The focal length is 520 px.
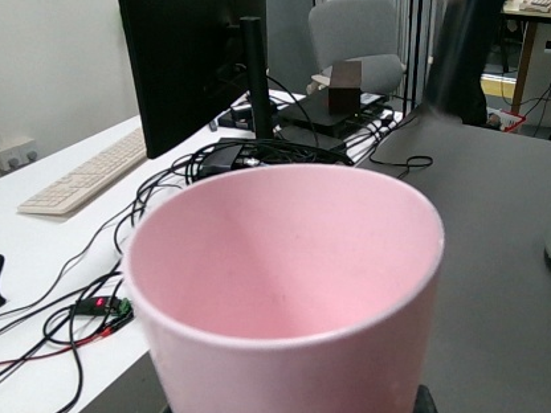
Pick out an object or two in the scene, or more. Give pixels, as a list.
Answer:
- cup [293, 339]

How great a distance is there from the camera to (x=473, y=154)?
1167 millimetres

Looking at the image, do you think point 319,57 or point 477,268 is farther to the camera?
point 319,57

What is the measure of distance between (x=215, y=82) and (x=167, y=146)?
0.185 metres

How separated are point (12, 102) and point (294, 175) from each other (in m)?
2.479

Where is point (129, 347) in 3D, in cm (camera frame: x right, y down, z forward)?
(-20.9, 20.4, 75.5)

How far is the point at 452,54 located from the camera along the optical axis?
0.248 m

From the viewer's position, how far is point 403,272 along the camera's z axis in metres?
0.137

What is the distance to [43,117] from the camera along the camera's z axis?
2.448 m

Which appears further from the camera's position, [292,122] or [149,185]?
[292,122]

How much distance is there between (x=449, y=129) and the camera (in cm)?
130.0

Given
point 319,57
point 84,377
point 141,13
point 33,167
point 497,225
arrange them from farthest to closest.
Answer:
point 319,57, point 33,167, point 497,225, point 141,13, point 84,377

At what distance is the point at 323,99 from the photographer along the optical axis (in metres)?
1.388

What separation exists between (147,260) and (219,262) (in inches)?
1.16

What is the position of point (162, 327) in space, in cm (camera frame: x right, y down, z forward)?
(-2.0, 2.2, 9.5)

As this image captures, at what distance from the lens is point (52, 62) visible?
242.6 centimetres

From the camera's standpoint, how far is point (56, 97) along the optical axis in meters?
2.479

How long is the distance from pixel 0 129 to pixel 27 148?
0.423ft
